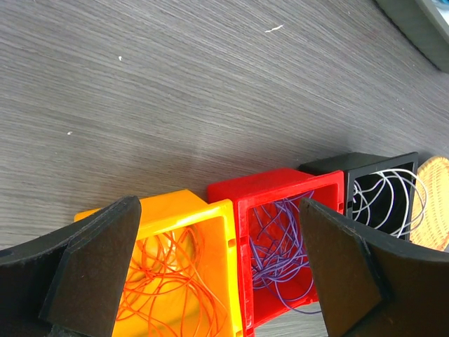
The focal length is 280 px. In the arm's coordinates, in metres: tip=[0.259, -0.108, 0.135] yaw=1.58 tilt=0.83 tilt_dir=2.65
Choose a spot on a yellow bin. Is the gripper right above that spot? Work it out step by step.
Yellow bin: at (175, 210)
Going straight down, the gripper lands at: (159, 169)
Gap right in the picture ≈ -0.006 m (as if seen from straight overhead; perspective puts the point's pixel right of the landing spot)
Gap up in the picture ≈ -0.020 m
Picture right, in the arm's axes = (cos(yaw), sin(yaw)) = (cos(1.58), sin(1.58)) = (-0.009, 1.000)
Picture up, in the arm's axes = (-sin(yaw), cos(yaw)) = (-1.000, -0.009)
Move = gap right × picture right + gap up × picture up = -0.006 × (-0.009, 1.000) + (-0.020) × (-1.000, -0.009) = (0.020, -0.006) m
New position = tip + move = (0.259, -0.108) + (0.020, -0.006) = (0.279, -0.114) m
Length of the move = √(0.020² + (-0.006)²) = 0.021 m
Lined up (within 0.02 m)? 0.021 ≥ 0.02, so no
